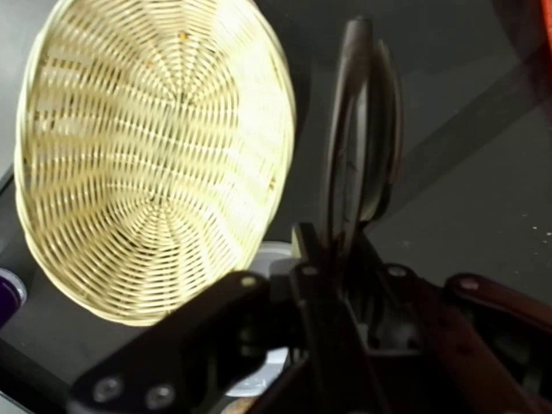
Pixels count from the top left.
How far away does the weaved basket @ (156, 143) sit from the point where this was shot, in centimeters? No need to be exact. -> 30 centimeters.
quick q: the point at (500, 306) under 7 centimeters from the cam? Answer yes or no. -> No.
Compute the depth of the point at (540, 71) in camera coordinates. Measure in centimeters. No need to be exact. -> 27 centimeters.
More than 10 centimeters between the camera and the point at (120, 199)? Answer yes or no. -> Yes.
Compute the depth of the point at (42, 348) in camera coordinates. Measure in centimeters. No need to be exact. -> 39 centimeters.
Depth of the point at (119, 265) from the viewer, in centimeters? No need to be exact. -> 30 centimeters.
